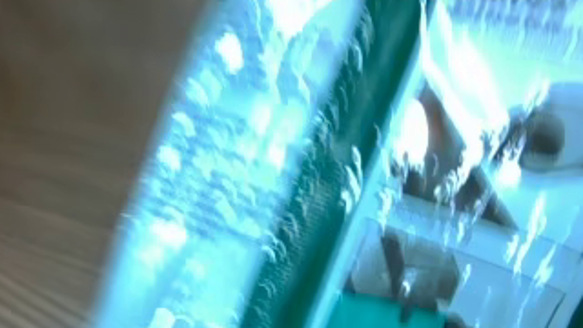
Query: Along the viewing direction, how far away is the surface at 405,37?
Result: I'd estimate 16.3 cm.
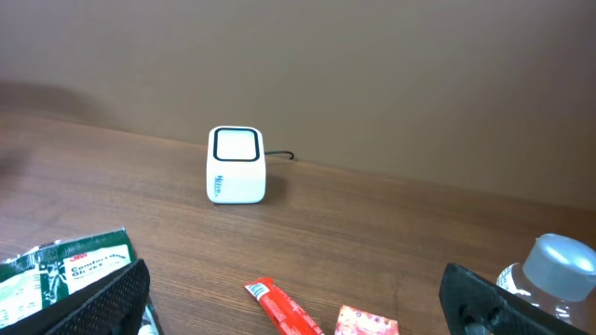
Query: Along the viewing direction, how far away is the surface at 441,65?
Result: I'd estimate 52.4 cm.
